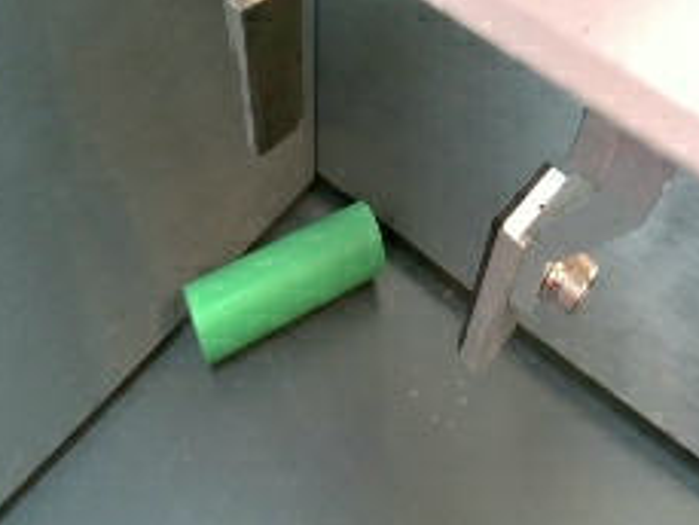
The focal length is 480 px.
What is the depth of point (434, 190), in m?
0.264
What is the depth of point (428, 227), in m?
0.266
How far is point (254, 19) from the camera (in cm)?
14.8
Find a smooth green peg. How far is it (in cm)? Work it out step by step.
Pixel: (285, 282)
Endpoints: (192, 327), (380, 233)
Apparent span = sqrt((380 - 192)^2 + (327 - 233)^2) = 210 px
Actual span: about 10.0 cm
Distance from the camera = focal length * actual span / apparent span = 480 * 10.0 / 210 = 22.9 cm
